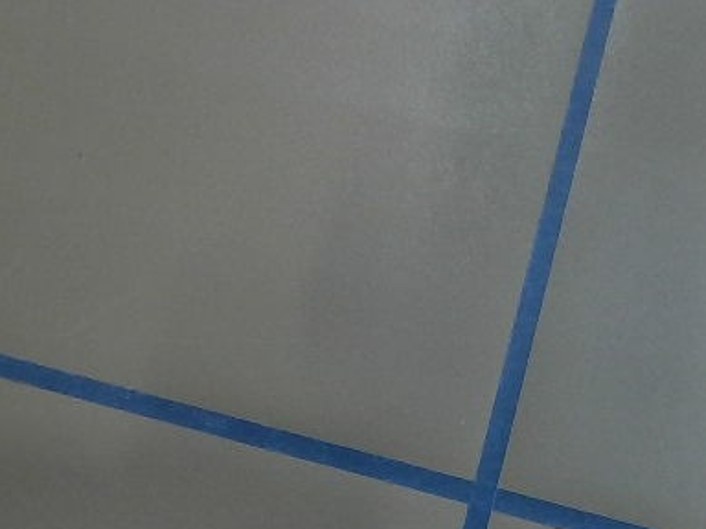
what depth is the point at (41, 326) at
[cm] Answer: 38.8 centimeters
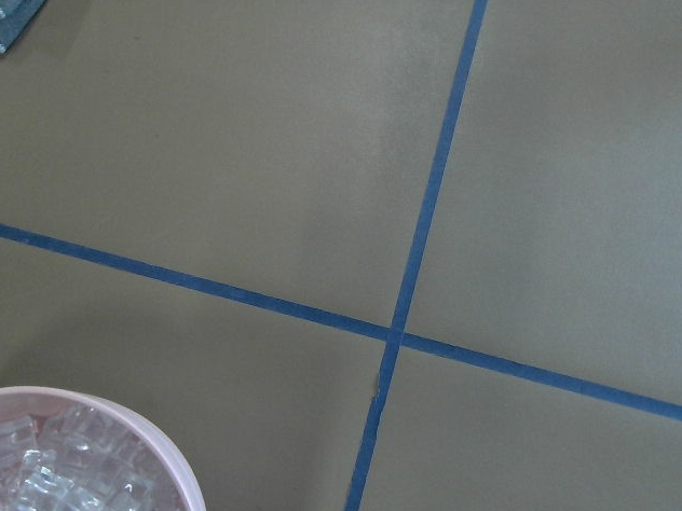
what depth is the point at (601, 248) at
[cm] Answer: 37.1 centimeters
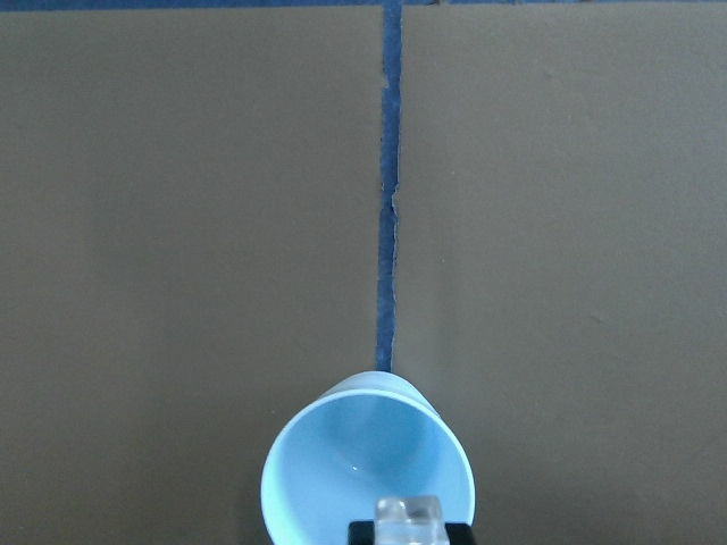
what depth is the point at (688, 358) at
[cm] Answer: 26.4 centimeters
